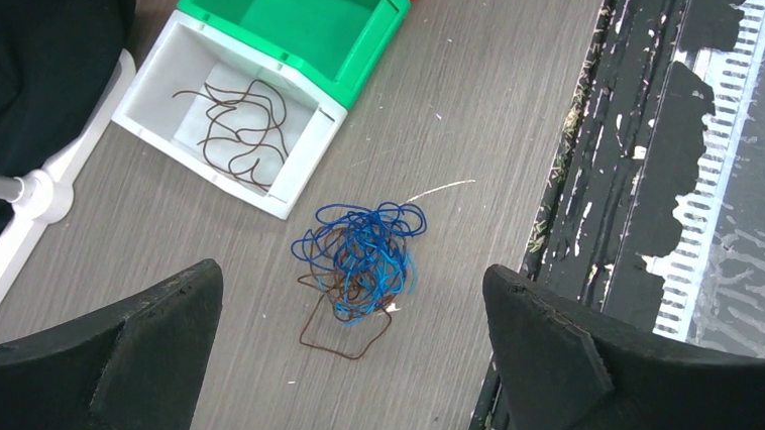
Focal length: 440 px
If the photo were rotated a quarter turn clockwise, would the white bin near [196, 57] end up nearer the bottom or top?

top

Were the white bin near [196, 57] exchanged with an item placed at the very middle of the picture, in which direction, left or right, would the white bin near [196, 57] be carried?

right

